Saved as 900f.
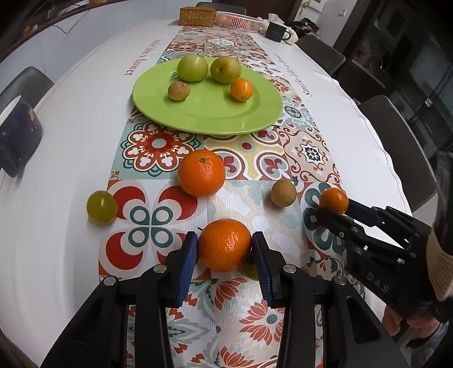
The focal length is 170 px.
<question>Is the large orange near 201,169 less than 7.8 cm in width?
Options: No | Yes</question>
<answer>Yes</answer>
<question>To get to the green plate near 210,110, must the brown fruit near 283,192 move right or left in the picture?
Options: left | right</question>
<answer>left</answer>
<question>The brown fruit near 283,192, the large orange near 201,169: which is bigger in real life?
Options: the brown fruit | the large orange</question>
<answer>the large orange</answer>
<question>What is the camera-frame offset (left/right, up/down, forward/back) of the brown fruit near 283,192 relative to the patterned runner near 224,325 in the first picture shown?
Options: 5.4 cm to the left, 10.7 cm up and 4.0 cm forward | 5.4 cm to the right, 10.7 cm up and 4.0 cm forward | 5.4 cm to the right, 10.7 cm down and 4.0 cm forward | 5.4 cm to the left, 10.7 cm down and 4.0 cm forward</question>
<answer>5.4 cm to the right, 10.7 cm up and 4.0 cm forward</answer>
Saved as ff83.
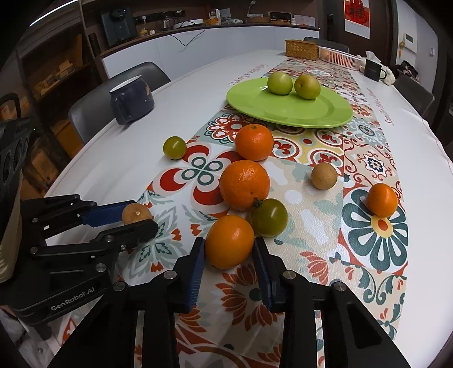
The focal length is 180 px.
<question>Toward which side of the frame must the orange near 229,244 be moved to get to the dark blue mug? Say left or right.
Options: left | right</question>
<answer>left</answer>
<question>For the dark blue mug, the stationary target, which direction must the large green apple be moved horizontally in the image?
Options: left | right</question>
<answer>left</answer>
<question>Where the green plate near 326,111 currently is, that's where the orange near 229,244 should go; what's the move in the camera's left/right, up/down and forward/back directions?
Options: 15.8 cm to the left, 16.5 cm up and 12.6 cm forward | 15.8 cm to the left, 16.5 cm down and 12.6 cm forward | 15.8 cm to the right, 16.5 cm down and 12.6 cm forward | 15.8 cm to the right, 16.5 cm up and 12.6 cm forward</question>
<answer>15.8 cm to the right, 16.5 cm up and 12.6 cm forward</answer>
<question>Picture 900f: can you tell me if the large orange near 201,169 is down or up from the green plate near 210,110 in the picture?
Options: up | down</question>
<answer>down</answer>
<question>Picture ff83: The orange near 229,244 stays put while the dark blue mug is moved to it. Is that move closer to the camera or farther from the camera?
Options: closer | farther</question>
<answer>closer</answer>
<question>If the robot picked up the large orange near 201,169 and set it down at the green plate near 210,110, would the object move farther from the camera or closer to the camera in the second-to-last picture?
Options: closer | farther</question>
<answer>farther</answer>
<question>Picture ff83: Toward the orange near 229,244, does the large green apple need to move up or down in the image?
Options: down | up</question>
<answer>down</answer>
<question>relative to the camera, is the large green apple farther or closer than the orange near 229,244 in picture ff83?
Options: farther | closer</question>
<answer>farther</answer>
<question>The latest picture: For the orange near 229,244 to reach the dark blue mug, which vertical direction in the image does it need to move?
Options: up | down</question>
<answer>up</answer>
